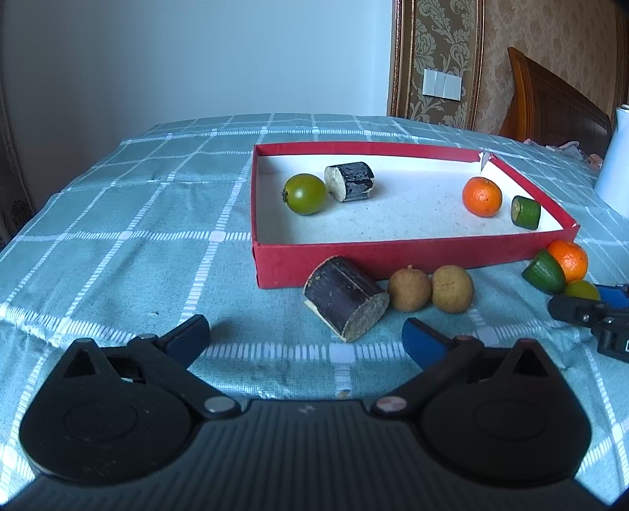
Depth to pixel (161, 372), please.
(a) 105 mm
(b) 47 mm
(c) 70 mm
(c)
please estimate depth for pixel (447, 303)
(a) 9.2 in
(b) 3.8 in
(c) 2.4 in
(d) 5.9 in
(d)
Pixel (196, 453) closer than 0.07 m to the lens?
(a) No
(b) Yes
(b)
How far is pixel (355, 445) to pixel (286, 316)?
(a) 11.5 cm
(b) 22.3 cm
(a)
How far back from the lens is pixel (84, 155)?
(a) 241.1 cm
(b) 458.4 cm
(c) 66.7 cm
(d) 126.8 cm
(c)
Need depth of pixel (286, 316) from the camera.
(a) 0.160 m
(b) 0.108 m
(a)
